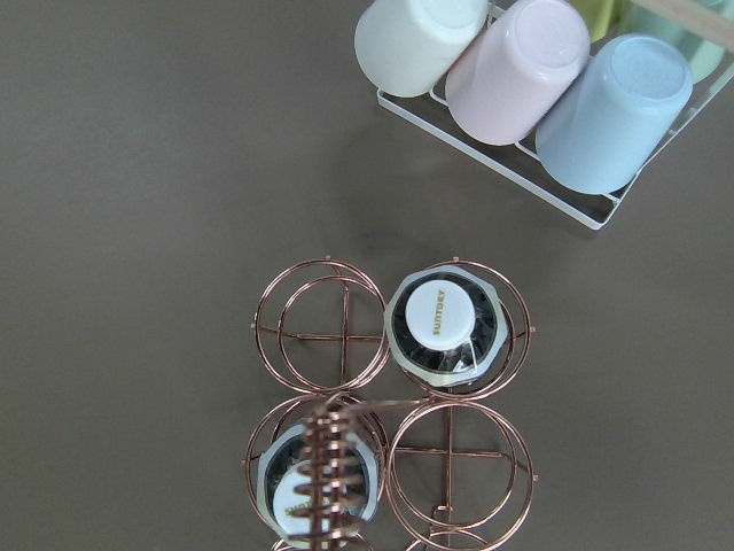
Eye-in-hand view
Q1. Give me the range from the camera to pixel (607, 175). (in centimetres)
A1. Estimated at 36.2 centimetres.

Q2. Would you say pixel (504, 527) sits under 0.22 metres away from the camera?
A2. No.

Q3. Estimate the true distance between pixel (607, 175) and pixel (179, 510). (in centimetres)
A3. ~41.7 centimetres

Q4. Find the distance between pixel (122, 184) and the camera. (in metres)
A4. Roughly 0.499 metres.

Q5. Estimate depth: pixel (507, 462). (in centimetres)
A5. It's 42.3 centimetres away.

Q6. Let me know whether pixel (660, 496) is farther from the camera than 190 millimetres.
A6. Yes.

